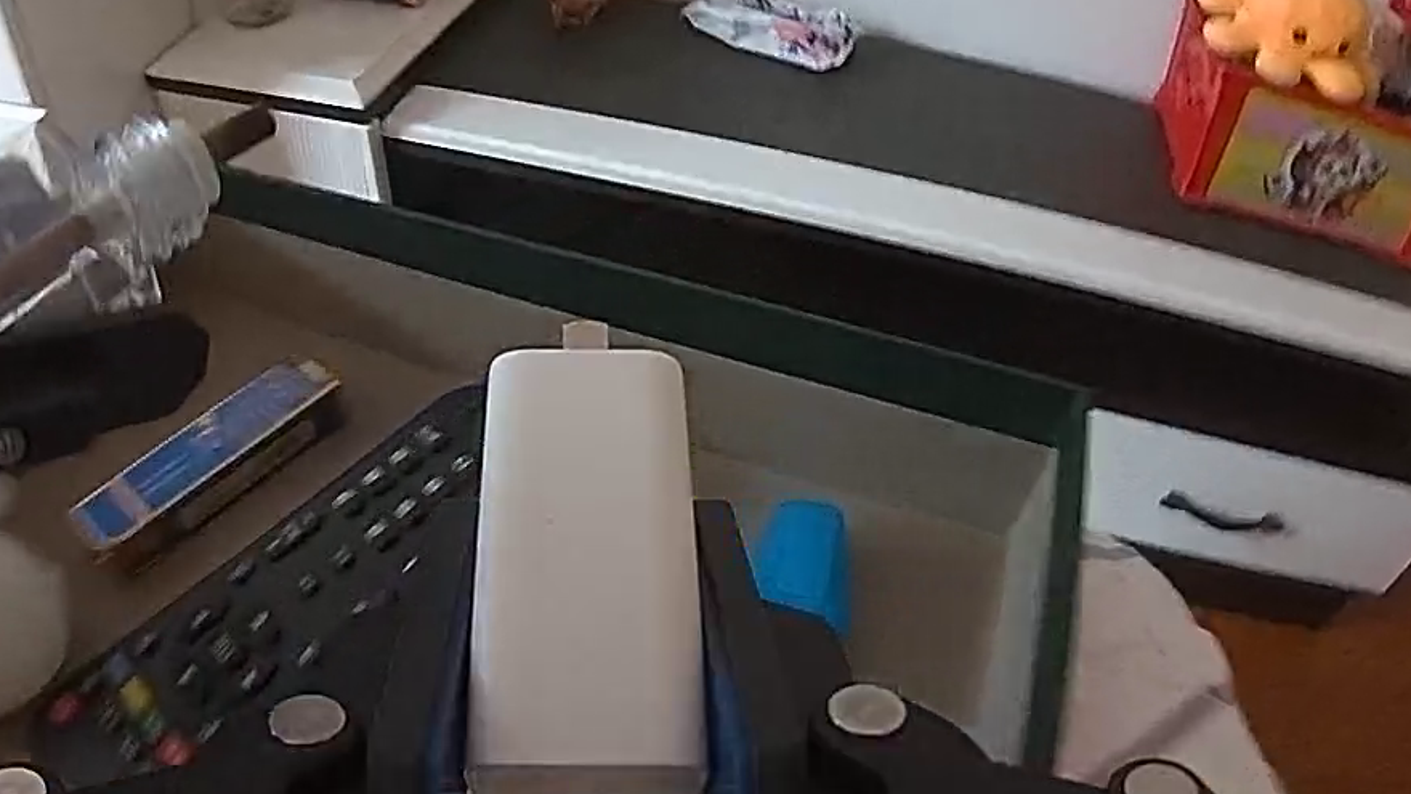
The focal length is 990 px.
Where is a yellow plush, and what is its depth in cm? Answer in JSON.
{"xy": [1294, 8], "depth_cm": 72.0}
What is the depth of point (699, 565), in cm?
10.2
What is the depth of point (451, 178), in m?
1.00
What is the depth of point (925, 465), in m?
0.23
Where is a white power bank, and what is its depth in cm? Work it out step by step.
Location: (590, 587)
Edges: (475, 597), (698, 597)
Apparent size = 698 - 475 = 223 px
True size ~ 2.2 cm
Depth = focal length * true size / apparent size = 990 * 2.2 / 223 = 9.8 cm
